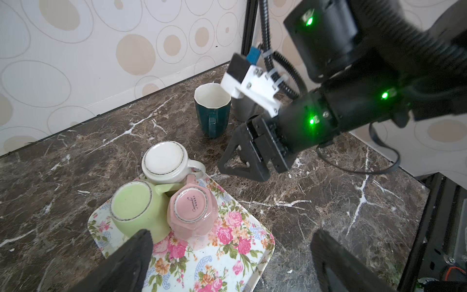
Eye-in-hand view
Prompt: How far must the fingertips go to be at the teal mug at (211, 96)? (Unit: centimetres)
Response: 32.5

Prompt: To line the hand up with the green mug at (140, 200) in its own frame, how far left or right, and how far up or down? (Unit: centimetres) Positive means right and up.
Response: [-13.2, -8.5]

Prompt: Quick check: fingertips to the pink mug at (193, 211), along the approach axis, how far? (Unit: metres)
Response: 0.102

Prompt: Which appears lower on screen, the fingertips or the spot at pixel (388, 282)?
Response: the spot at pixel (388, 282)

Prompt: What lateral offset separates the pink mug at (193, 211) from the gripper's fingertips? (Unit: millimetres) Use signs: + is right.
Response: -53

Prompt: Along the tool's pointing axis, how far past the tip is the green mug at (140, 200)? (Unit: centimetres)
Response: 11.5

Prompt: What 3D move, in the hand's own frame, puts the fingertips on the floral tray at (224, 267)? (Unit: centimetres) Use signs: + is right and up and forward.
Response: [-1.2, -21.9, 10.3]

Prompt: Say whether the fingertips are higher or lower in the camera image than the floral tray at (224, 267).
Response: higher

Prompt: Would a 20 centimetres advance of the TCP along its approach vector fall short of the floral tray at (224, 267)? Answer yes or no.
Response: no

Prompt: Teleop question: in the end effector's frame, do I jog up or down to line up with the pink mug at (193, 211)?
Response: down

